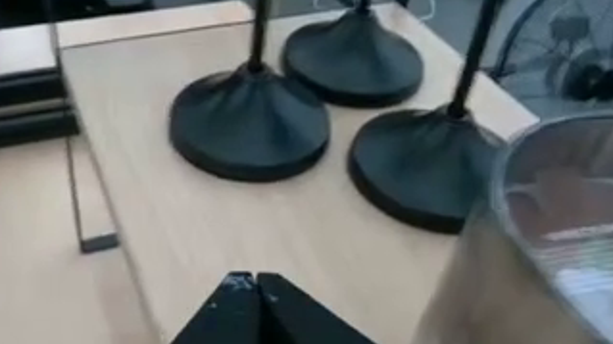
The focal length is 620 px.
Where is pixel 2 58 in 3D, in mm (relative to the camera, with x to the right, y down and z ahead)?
(-275, -104, 527)

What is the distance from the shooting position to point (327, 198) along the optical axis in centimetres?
24.3

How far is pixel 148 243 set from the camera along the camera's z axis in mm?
212

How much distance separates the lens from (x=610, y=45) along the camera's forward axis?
1708 mm

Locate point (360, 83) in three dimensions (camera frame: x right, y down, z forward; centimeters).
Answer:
(2.2, -3.9, 29.0)

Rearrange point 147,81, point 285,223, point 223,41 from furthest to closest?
point 223,41, point 147,81, point 285,223

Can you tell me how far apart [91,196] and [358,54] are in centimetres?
23.0

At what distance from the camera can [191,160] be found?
246 millimetres

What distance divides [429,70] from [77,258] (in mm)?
239

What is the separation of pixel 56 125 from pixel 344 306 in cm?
34.5

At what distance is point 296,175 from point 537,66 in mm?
1583

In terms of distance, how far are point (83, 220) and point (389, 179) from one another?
24.8 centimetres

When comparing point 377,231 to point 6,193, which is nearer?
point 377,231

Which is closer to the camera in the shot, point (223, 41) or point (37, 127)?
point (223, 41)

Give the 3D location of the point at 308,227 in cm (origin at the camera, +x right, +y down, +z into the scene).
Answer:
(0.0, 2.0, 22.9)

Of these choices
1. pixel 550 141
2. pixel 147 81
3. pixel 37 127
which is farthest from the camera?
pixel 37 127

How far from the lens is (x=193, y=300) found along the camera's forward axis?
196 millimetres

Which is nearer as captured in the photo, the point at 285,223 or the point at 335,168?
the point at 285,223

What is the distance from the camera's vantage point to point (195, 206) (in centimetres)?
23.0

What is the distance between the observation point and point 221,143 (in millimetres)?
245

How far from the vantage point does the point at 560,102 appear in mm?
1746

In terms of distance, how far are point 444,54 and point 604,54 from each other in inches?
60.47

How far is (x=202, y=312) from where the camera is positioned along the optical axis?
0.086m
